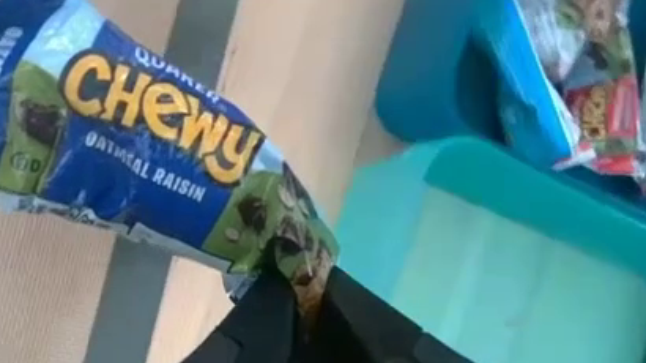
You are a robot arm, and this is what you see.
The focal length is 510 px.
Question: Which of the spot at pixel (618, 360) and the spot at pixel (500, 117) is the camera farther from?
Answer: The spot at pixel (618, 360).

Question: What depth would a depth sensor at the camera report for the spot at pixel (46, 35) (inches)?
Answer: Approx. 3.1 inches.

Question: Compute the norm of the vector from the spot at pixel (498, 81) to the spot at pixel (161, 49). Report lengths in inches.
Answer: Approx. 6.7 inches.

